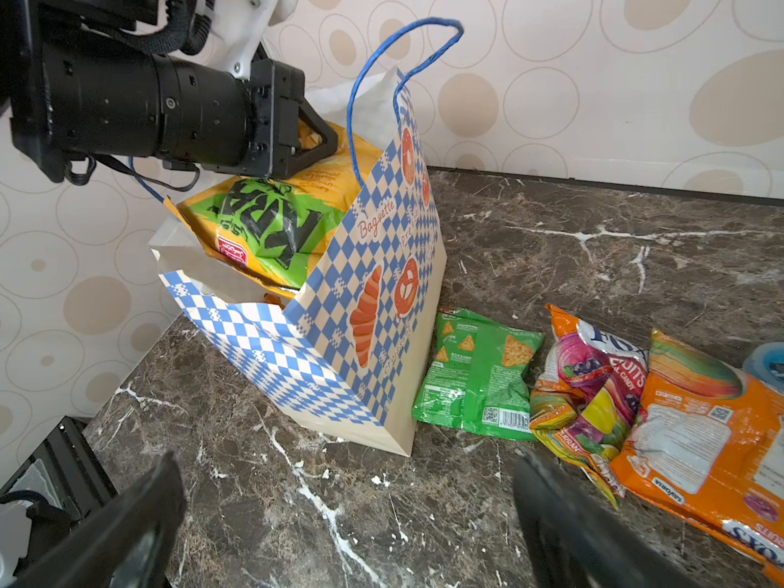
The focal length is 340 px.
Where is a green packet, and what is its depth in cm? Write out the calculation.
Position in the image: (471, 398)
Endpoints: (471, 432), (498, 323)
Size in pixels = √((498 − 471)² + (432 − 323)²) = 112 px
True size ≈ 11.8 cm
Distance from the camera = focal length × true size ÷ size in pixels = 340 × 11.8 ÷ 112 = 35.8 cm
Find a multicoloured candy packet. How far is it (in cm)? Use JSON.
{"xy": [587, 391], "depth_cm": 33.2}
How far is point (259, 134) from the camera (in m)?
0.226
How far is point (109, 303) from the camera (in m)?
0.640
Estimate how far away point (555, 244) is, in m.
0.477
